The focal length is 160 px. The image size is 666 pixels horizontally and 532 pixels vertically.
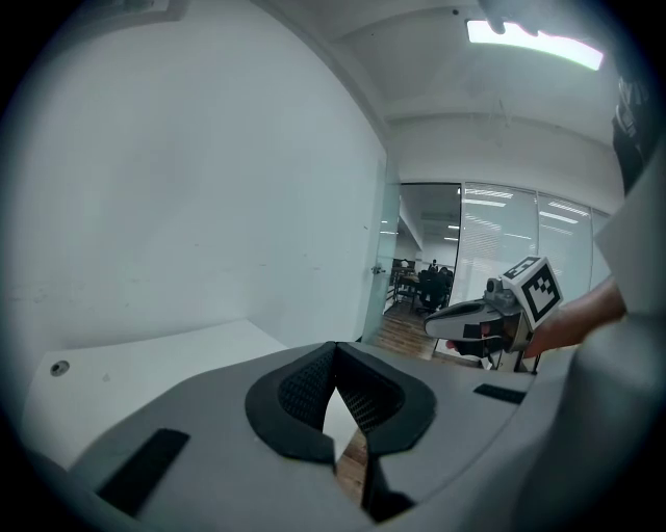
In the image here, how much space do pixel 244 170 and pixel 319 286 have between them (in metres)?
0.81

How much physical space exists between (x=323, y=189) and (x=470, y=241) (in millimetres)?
1989

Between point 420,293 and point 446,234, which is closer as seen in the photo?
point 446,234

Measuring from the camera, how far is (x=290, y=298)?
0.88m

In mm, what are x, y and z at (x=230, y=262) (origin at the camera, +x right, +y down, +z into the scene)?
(-426, -10, 576)

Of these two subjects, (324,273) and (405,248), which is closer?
(324,273)

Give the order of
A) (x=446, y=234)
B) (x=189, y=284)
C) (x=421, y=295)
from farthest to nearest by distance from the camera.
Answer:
(x=421, y=295) > (x=446, y=234) > (x=189, y=284)

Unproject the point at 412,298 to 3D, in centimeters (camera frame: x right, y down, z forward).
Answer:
(183.9, 80.6, 345.1)

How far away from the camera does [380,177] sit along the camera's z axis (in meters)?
1.70

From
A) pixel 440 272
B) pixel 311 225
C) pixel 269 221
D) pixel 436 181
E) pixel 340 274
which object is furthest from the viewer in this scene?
pixel 440 272

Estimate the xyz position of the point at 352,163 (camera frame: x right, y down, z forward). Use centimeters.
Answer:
(14.8, -85.3, 118.7)

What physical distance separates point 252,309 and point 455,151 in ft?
9.88

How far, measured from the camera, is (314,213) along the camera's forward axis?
93.5 centimetres

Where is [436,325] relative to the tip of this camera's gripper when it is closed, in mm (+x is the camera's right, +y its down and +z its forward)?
(130, 30, 74)

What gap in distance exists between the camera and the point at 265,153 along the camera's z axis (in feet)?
1.98

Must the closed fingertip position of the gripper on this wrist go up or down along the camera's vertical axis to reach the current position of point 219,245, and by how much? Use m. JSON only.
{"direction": "up", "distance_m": 0.127}

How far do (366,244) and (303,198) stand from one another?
36.64 inches

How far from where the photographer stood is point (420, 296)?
10.403 feet

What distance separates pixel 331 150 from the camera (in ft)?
3.13

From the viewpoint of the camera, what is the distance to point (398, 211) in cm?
219.9

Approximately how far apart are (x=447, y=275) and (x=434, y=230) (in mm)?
1068

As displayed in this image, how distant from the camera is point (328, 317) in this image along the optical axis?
48.01 inches

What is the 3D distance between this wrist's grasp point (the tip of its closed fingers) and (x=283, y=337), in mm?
893

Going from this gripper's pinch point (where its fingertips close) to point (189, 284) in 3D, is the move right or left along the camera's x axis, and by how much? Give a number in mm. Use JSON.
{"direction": "left", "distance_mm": 534}

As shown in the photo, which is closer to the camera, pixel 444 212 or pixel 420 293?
pixel 444 212

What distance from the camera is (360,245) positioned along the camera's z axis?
149.7 centimetres

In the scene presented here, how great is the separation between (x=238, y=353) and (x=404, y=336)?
2393mm
